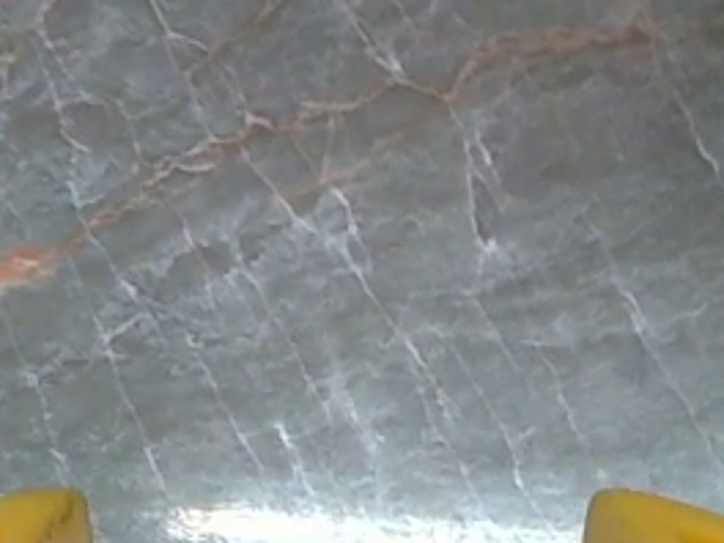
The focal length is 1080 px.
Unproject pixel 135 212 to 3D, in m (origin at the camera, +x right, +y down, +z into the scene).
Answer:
(-0.039, -0.010, 0.184)

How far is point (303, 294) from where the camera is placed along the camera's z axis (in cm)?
17.6

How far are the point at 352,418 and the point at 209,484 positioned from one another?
3.1cm

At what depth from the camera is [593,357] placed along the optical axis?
0.161 m

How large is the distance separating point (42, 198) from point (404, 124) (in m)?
0.070

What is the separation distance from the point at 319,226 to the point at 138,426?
0.170 feet

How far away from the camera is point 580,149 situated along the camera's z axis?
0.508 feet

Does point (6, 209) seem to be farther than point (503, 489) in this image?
Yes

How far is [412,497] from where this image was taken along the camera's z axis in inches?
6.94

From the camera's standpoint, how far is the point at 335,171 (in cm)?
16.9

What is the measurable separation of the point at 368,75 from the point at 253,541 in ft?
0.270

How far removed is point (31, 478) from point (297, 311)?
66mm

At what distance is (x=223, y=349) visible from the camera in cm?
18.3

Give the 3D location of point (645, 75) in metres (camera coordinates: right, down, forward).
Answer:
(0.040, -0.028, 0.149)

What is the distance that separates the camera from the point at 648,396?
0.159m

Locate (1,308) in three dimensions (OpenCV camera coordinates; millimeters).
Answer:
(-67, 7, 199)

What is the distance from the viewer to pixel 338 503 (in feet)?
0.595

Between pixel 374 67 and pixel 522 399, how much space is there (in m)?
0.055

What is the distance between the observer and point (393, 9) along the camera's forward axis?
0.526 feet
